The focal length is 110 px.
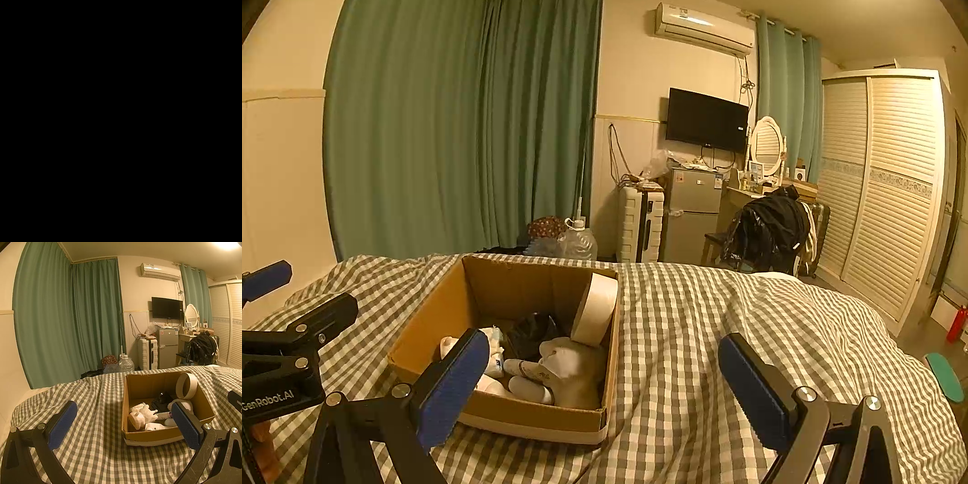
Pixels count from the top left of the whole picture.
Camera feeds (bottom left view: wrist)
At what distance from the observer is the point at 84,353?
2150 millimetres

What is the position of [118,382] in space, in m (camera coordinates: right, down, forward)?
(-0.012, 0.085, 0.487)

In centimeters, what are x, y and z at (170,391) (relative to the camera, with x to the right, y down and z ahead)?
(17.3, 9.9, 36.4)

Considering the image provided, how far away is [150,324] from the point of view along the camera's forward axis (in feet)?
6.864

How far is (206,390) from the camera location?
0.333m

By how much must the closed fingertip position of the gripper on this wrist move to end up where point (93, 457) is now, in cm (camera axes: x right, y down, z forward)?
(-6.3, 15.6, 4.7)

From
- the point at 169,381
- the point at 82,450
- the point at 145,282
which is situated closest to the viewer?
the point at 82,450

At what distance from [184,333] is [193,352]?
922mm

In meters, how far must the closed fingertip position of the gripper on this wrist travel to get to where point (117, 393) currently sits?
0.297

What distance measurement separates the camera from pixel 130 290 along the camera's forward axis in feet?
6.237

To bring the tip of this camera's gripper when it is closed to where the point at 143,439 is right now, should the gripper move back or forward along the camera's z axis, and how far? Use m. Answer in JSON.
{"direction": "forward", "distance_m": 0.066}

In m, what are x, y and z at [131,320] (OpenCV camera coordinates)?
(0.198, -0.813, 2.069)

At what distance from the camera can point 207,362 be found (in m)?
1.141

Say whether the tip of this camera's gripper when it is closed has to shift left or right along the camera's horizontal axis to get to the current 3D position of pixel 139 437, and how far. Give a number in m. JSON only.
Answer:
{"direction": "right", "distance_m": 0.033}

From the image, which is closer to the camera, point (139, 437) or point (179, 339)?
point (139, 437)

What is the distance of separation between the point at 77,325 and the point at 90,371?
956 millimetres

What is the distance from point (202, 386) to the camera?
0.363 m

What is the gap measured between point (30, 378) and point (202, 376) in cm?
103.7

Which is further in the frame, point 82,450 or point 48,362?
point 48,362

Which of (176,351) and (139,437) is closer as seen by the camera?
(139,437)

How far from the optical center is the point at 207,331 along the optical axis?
1206 mm

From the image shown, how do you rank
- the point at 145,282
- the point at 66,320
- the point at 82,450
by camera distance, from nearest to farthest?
the point at 82,450 < the point at 66,320 < the point at 145,282

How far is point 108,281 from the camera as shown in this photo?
1.826 m

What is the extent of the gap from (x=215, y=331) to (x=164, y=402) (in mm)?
2908

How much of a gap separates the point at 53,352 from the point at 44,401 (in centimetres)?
97.2

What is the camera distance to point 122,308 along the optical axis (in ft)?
6.576

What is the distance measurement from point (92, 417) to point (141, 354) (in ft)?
5.748
